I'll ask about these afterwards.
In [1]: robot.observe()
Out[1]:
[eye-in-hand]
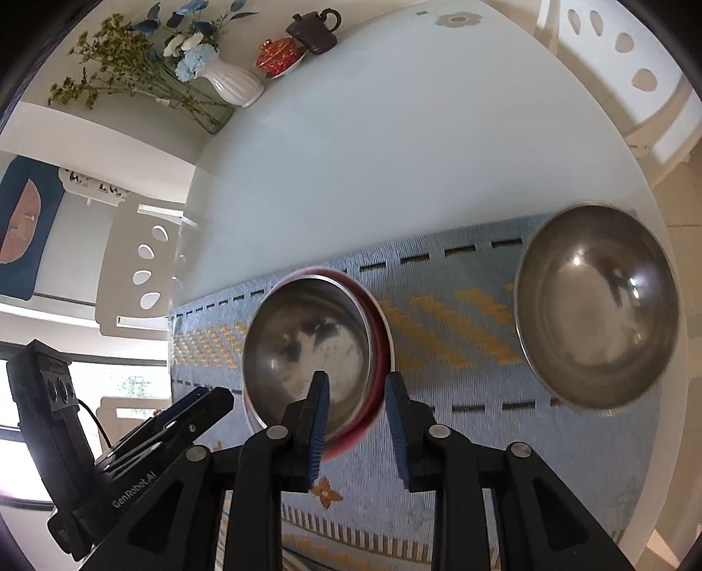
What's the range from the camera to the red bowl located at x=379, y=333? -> 0.165 metres
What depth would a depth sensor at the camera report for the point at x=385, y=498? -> 0.195 metres
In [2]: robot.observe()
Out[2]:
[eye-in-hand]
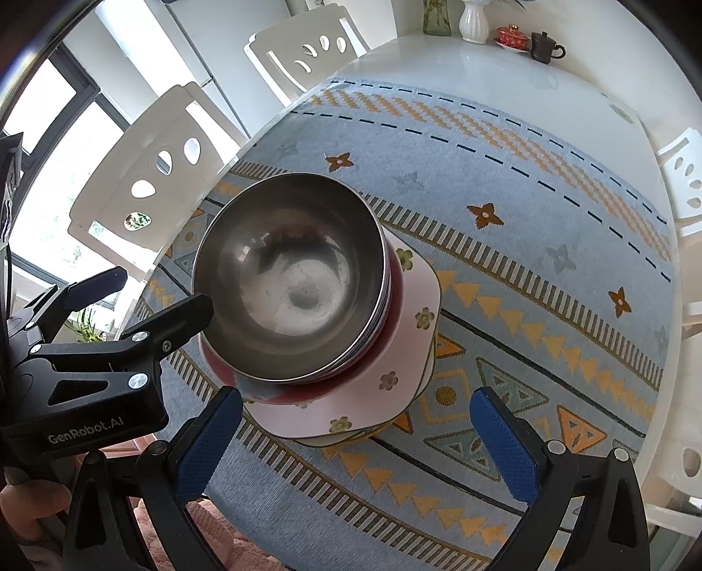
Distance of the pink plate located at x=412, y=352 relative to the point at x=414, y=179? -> 0.189 metres
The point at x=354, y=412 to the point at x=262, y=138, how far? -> 0.400 metres
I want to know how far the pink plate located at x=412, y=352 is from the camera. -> 0.160 metres
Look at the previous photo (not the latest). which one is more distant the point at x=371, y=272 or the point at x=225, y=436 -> the point at x=225, y=436
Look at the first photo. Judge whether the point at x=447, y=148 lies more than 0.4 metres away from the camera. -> no
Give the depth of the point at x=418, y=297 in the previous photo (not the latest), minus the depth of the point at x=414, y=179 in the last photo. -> -0.046 metres
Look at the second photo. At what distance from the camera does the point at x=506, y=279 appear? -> 0.204 metres
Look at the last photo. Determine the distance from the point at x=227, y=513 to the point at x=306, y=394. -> 0.176 metres
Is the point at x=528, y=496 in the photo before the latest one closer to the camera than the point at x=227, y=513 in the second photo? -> yes
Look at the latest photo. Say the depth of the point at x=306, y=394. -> 0.132 metres
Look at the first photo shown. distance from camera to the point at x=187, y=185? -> 0.571 metres
